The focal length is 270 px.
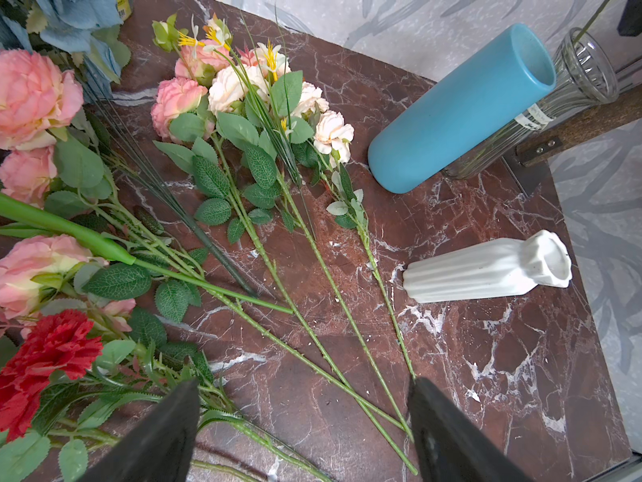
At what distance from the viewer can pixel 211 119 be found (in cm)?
31.1

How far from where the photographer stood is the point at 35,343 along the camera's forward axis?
15.9 cm

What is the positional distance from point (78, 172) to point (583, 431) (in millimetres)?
828

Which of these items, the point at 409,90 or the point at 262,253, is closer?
the point at 262,253

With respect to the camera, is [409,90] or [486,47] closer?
[486,47]

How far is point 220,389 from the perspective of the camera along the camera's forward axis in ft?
0.845

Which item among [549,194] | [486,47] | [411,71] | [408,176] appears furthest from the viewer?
[549,194]

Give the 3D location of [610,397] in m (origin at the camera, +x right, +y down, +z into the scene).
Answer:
(0.577, 0.292, 0.579)

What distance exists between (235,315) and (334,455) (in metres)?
0.190

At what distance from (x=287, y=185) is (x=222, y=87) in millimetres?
128

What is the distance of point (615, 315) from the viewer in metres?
0.651

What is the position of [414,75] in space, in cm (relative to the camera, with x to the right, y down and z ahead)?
(18.7, -31.5, 55.8)

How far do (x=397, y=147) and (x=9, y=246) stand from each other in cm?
44.2

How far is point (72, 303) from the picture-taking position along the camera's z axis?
204 mm

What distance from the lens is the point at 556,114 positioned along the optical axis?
0.390m

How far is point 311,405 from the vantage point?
0.315m

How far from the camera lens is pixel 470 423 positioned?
0.238 ft

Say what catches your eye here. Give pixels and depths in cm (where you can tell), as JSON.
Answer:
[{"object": "red carnation", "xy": [41, 362], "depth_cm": 15.0}, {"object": "glass vase", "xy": [583, 75]}]
